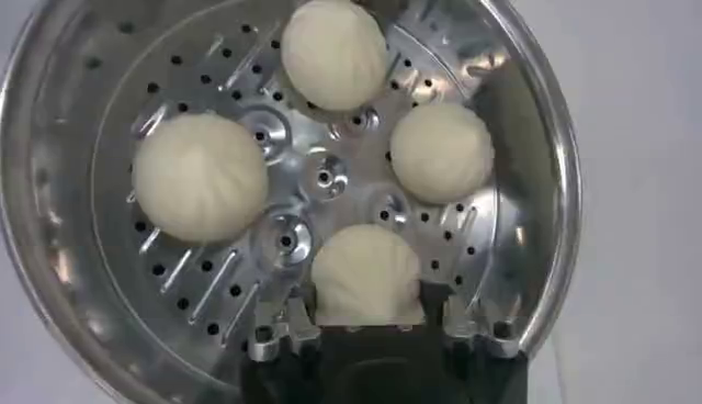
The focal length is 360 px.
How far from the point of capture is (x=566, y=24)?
0.478 meters

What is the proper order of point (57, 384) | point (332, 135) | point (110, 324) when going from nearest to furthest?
point (110, 324), point (332, 135), point (57, 384)

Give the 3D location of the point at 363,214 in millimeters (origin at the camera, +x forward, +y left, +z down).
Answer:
(251, -7, 5)

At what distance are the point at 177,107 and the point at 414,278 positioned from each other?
18.3 centimetres

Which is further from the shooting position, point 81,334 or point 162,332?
point 162,332

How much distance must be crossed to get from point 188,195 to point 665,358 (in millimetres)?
607

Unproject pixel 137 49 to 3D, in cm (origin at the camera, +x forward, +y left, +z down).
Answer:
(21.9, 13.4, -9.7)

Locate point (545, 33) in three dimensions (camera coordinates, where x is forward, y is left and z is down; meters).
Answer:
(0.472, -0.257, -0.231)

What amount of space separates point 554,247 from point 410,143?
0.110m

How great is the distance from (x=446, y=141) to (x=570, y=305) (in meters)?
0.338

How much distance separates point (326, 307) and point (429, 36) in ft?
0.689

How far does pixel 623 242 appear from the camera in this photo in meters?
0.485

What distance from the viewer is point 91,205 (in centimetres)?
19.8

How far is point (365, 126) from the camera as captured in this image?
0.263 m

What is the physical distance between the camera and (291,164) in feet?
0.800

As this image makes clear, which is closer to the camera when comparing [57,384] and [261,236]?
[261,236]

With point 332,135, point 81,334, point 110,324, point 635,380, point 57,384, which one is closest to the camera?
point 81,334

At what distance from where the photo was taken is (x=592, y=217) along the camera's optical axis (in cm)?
48.2

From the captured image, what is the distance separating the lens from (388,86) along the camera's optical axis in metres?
0.274

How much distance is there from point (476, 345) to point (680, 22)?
0.686 metres

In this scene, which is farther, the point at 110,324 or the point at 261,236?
the point at 261,236

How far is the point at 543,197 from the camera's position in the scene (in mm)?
229

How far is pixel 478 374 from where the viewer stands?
11.7cm
